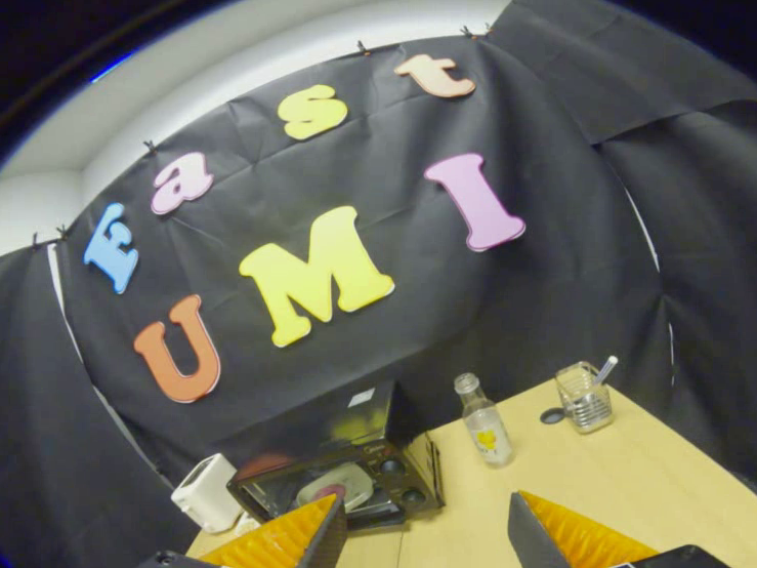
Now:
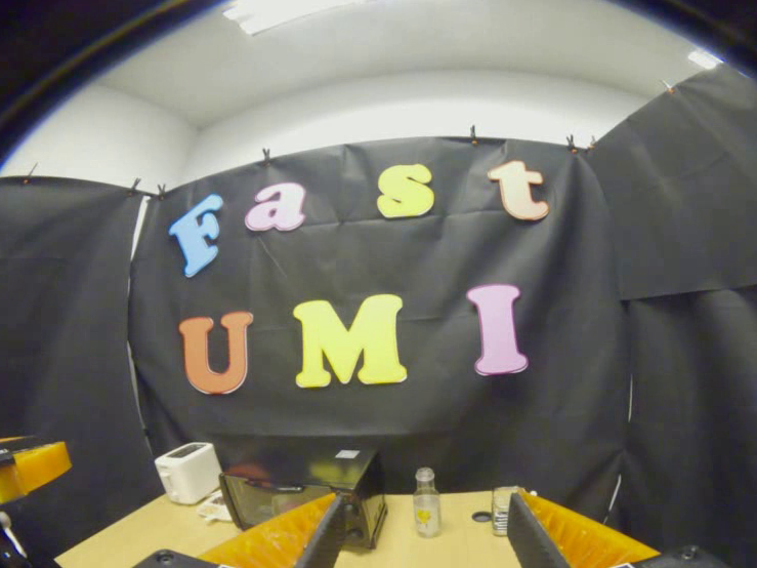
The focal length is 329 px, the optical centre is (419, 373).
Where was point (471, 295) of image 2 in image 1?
[431, 175]
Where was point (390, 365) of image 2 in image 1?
[371, 279]
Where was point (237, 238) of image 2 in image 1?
[151, 230]
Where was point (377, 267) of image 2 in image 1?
[312, 188]
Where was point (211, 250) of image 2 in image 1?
[131, 255]
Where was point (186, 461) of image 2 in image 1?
[199, 484]
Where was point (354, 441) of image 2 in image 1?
[366, 380]
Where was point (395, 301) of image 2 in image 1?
[348, 211]
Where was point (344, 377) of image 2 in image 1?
[325, 315]
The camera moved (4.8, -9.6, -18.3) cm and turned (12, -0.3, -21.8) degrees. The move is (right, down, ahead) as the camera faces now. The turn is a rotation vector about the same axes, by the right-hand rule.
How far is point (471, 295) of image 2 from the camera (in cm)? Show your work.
Match in image 1: (431, 175)
Lens distortion: too large to triangulate
Estimated depth: about 102.2 cm
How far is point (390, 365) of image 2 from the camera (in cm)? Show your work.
Match in image 1: (371, 279)
Lens distortion: too large to triangulate
Estimated depth: about 105.6 cm
